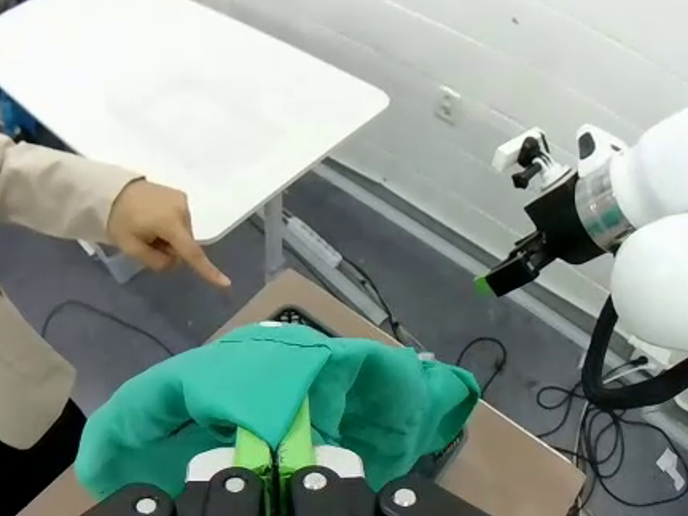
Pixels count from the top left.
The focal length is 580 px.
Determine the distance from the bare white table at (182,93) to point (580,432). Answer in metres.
1.58m
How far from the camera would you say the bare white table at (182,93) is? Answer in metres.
1.25m
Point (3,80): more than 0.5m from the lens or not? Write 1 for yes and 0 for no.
1
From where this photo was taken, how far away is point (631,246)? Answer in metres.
0.39m
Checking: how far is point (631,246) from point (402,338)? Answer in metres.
1.57m
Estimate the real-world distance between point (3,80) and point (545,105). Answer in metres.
1.49m
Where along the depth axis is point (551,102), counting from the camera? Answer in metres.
1.54m
